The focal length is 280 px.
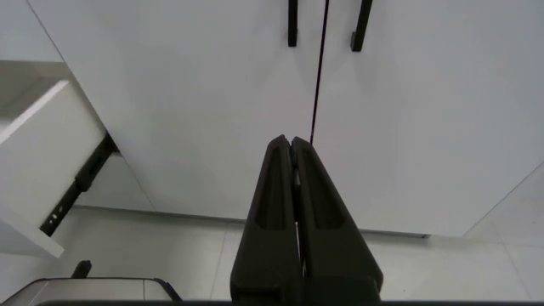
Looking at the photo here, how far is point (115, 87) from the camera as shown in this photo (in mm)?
436

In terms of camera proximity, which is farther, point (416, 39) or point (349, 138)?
point (349, 138)

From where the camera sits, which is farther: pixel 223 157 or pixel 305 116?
pixel 223 157

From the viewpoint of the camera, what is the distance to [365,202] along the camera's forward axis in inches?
22.38

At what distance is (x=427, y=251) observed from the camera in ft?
2.399

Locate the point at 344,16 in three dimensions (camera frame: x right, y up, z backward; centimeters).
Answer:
(8.3, 15.6, -31.6)

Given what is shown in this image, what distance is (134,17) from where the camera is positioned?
1.147ft

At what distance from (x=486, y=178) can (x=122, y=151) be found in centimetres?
66.7

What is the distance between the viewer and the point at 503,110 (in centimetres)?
37.4

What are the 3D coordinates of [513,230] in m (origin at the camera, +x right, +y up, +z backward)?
(0.664, -0.212, -0.763)

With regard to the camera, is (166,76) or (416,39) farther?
(166,76)

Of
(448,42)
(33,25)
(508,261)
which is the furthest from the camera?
(508,261)

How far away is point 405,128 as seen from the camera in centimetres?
41.8

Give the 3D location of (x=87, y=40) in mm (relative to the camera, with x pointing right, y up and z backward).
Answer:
(-255, 157, -382)

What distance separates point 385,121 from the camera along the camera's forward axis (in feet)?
1.357

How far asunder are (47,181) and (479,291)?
92.8cm

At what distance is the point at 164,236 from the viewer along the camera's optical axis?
77.9 centimetres

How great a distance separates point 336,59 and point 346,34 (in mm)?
33

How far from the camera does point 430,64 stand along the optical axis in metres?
0.342

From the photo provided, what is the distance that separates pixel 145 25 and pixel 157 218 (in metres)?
0.607

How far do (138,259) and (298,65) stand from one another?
67.3 cm

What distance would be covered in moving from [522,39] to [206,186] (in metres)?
0.545

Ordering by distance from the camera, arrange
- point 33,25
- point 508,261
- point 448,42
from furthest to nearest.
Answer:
point 508,261 → point 33,25 → point 448,42
